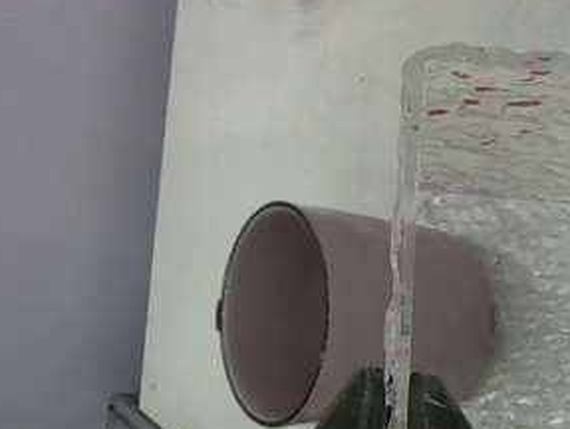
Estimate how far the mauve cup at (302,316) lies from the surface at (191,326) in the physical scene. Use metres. 0.266 m
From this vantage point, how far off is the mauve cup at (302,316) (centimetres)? 35.9 cm
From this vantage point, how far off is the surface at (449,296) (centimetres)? 31.2 cm
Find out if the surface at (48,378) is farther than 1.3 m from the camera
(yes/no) no
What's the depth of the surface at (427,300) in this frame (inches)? 12.2 in
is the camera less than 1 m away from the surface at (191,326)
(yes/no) yes
